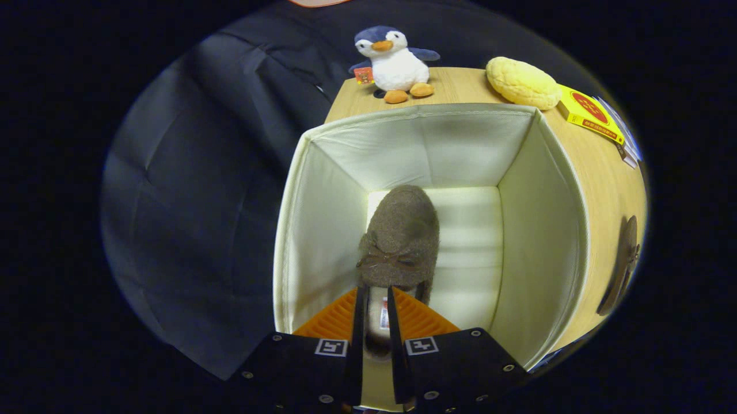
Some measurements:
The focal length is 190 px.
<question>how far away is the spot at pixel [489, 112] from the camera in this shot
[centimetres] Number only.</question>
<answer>11.2</answer>
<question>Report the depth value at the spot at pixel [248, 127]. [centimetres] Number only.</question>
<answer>50.6</answer>
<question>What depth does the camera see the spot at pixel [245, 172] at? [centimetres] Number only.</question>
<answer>53.0</answer>
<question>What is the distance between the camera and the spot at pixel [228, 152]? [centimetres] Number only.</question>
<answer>44.9</answer>
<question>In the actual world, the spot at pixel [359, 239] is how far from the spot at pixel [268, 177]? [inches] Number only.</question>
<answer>23.1</answer>
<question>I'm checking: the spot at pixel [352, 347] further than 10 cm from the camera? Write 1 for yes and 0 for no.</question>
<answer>0</answer>
